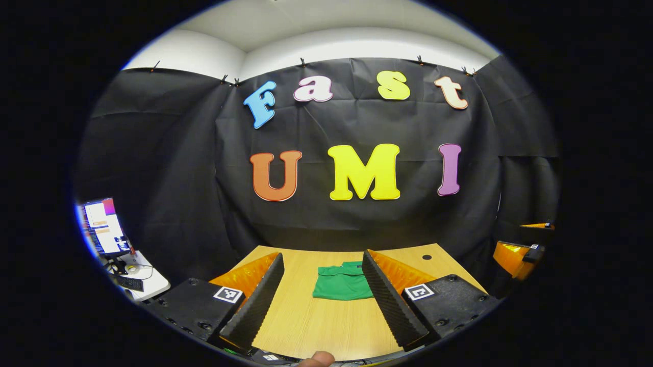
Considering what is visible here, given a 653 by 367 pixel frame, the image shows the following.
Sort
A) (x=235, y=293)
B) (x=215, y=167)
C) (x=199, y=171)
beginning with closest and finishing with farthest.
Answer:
(x=235, y=293), (x=199, y=171), (x=215, y=167)

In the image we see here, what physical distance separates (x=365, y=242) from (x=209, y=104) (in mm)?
1309

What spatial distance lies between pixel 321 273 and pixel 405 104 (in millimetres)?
1020

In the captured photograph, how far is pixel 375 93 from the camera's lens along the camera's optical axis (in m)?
0.70

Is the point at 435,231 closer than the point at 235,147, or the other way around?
the point at 435,231

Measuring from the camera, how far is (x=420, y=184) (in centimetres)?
70.1

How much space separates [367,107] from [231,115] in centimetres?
80.4

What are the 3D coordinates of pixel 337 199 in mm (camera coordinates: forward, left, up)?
(773, -60, -62)

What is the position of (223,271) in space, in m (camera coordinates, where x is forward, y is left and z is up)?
(0.789, 0.675, -0.632)

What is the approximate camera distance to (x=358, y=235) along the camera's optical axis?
30.51 inches

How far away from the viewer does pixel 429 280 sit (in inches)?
2.91

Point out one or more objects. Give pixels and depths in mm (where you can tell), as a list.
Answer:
- wooden table (316, 321)
- lit monitor (102, 227)
- green shirt (341, 283): 538 mm

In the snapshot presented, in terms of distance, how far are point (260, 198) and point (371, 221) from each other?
1.923ft

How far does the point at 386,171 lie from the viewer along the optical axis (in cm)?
72.9

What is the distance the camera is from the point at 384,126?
0.71 meters

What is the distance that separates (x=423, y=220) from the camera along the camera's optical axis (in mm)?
720

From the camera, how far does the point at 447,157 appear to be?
638 millimetres
